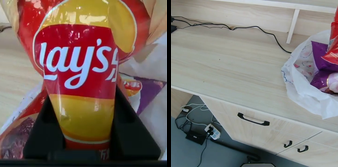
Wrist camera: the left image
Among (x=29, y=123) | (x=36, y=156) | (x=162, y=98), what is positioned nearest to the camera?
(x=36, y=156)

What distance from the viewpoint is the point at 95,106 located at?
6.6cm

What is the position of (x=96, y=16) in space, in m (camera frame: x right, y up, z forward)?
(0.005, 0.028, 0.064)

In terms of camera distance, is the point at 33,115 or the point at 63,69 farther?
the point at 33,115

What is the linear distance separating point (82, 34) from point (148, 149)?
0.179ft

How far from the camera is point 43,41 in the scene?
0.067 m

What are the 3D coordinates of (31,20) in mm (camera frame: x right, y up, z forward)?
(-25, 31, 72)

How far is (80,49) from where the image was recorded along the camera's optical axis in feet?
0.205

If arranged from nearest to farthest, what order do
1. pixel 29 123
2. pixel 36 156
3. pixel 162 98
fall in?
pixel 36 156 → pixel 29 123 → pixel 162 98

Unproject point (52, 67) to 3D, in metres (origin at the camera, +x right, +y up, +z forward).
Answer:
(-0.014, 0.007, 0.065)

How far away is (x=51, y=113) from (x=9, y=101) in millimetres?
359

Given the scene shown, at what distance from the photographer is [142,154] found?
62 mm

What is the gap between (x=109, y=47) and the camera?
6.5cm

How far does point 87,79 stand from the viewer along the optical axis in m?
0.063

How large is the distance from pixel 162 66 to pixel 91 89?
0.855ft

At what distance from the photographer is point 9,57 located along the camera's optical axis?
503 millimetres

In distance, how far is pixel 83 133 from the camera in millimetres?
68

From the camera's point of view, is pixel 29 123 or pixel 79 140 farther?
pixel 29 123

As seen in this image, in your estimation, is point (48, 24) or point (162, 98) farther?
point (162, 98)

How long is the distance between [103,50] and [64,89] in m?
0.023

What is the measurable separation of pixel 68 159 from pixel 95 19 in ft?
0.186

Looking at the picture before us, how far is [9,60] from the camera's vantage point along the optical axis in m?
0.491
